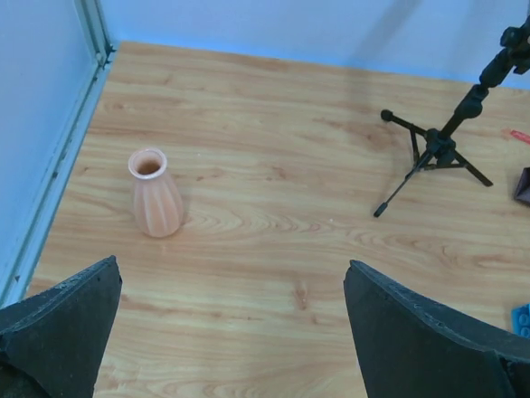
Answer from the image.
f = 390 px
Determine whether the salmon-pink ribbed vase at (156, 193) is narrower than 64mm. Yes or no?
Yes
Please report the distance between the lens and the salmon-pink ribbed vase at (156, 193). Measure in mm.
Depth: 414mm.
